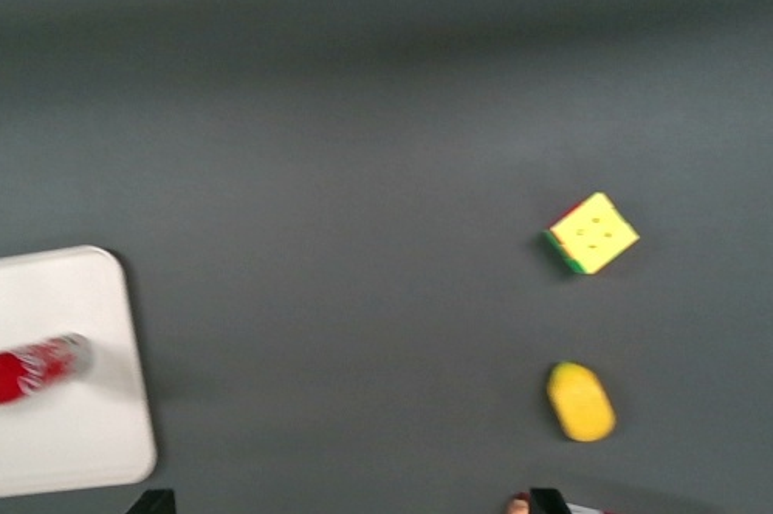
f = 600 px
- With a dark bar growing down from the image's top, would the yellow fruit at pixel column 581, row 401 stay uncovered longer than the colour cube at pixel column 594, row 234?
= yes
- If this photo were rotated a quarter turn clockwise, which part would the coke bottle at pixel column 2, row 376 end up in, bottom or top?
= top
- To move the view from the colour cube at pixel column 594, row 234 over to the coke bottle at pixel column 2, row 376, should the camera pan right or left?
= left
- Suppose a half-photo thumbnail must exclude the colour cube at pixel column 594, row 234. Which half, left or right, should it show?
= left
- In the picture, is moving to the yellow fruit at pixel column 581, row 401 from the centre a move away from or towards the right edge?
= towards
